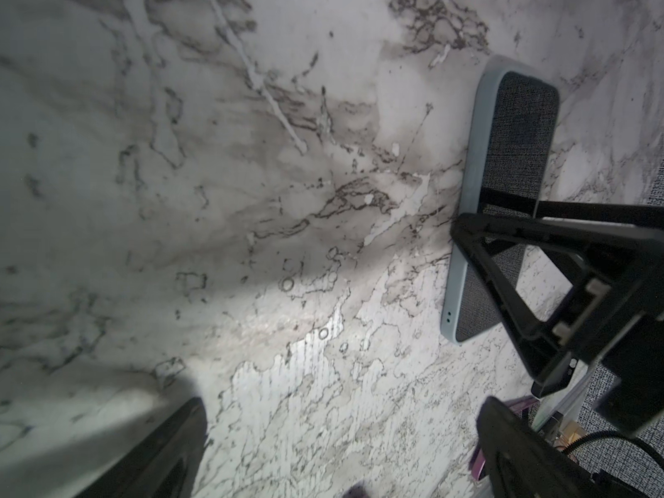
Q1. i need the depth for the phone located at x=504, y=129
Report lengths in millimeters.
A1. about 145 millimeters

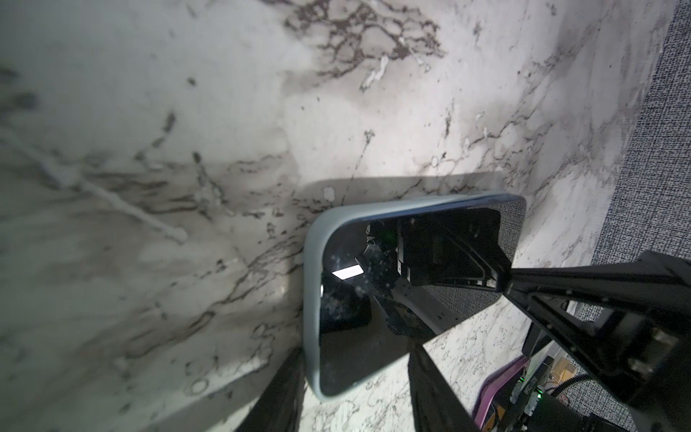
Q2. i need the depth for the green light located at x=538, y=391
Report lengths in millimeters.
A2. about 389 millimeters

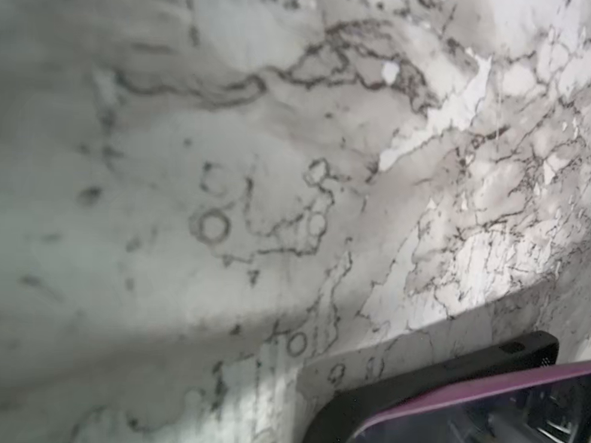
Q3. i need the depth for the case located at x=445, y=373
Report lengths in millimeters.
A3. about 114 millimeters

